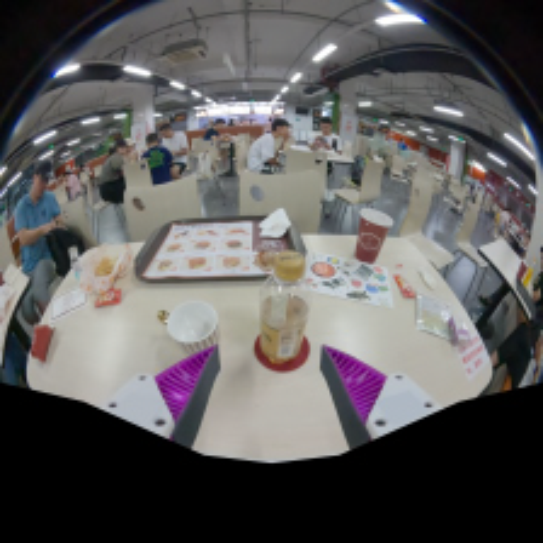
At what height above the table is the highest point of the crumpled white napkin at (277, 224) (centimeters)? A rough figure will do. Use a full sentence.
The top of the crumpled white napkin at (277, 224) is 4 cm above the table.

